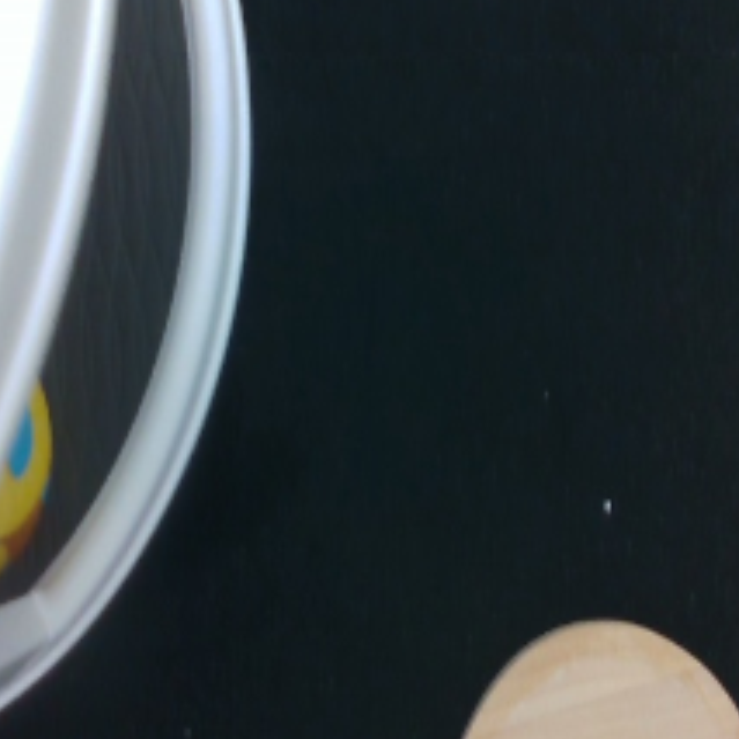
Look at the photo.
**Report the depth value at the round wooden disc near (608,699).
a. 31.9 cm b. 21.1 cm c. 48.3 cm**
a.

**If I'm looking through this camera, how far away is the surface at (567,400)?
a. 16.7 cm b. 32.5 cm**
b.

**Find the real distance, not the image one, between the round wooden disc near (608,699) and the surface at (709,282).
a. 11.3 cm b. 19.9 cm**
a.

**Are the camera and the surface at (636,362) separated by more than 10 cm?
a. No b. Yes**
b.

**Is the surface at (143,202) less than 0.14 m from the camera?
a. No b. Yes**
a.

